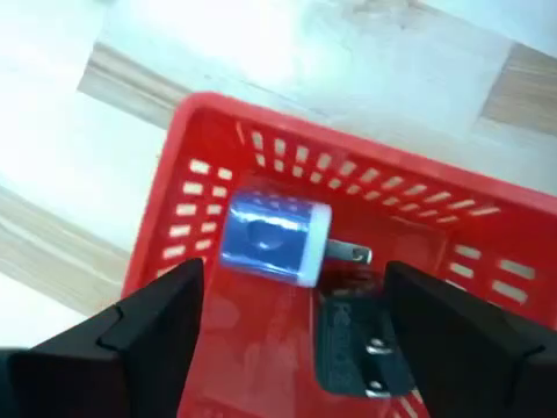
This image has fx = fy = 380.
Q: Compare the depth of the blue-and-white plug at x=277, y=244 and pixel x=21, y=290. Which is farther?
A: pixel x=21, y=290
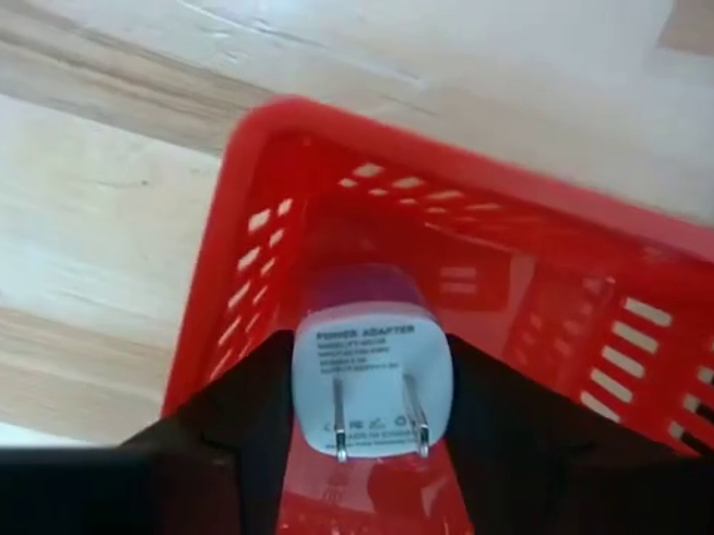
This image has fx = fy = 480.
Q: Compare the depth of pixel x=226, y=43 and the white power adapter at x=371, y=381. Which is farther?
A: pixel x=226, y=43
